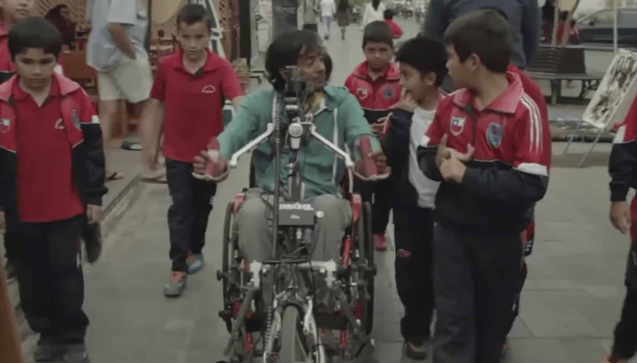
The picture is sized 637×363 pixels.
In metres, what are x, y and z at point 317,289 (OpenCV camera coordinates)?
(-0.01, 0.44, 3.71)

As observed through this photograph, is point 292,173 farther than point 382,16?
No

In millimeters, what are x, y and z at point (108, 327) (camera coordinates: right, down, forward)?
(-1139, 794, 4939)

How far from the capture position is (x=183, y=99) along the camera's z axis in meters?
5.41

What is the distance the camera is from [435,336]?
3677 mm

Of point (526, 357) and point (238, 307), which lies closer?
point (238, 307)

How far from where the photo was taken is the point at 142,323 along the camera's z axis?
16.4 ft

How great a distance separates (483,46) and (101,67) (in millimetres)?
4604

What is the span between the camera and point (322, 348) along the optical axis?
350cm

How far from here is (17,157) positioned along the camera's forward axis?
162 inches

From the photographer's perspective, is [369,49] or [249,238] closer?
[249,238]

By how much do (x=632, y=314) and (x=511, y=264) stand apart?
2.94 ft

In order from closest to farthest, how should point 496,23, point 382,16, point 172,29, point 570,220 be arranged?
point 496,23 → point 570,220 → point 172,29 → point 382,16

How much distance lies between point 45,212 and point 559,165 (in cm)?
687

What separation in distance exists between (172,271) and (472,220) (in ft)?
8.31

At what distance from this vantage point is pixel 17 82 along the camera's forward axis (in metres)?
4.13

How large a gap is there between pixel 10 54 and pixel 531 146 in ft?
8.07

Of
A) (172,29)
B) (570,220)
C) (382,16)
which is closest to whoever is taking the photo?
(570,220)

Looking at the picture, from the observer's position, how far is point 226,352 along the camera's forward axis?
11.4ft

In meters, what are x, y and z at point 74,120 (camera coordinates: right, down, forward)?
(-1.11, -0.28, 4.16)

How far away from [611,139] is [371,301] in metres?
8.24

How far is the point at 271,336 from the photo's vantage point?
11.1 ft

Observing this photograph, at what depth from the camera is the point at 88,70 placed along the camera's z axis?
34.1 feet
